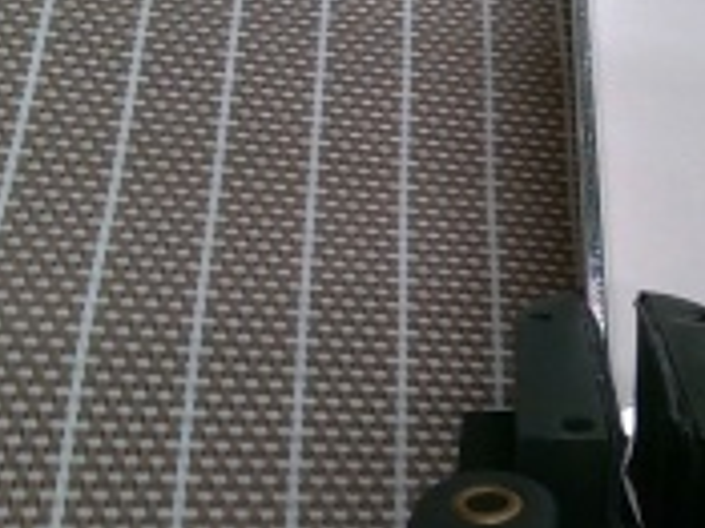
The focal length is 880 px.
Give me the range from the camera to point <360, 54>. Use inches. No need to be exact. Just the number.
5
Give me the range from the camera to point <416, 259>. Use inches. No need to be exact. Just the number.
5
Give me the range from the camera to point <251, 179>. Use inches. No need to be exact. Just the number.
5
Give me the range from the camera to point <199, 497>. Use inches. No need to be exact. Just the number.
4
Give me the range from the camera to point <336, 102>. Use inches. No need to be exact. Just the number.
5
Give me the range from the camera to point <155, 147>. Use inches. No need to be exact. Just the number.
5
